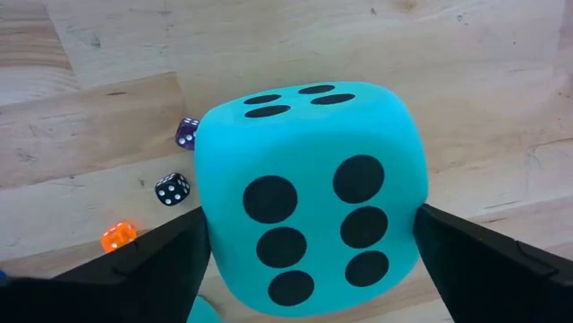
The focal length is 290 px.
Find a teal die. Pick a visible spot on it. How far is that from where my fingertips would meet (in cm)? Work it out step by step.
Where the fingertips would meet: at (315, 214), depth ≈ 11.0 cm
Teal die: at (309, 197), depth ≈ 9.1 cm
Forward = object depth - fingertip depth = 9.1 - 11.0 = -1.9 cm
Right of the fingertips ≈ -0.4 cm
Down from the fingertips ≈ -0.9 cm
Straight-line distance = √(forward² + right² + down²) = √((-1.9)² + (-0.4)² + (-0.9)²) = 2.1 cm
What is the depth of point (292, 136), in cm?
8.5
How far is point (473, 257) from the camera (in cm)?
7.6
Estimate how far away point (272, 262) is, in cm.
9.6
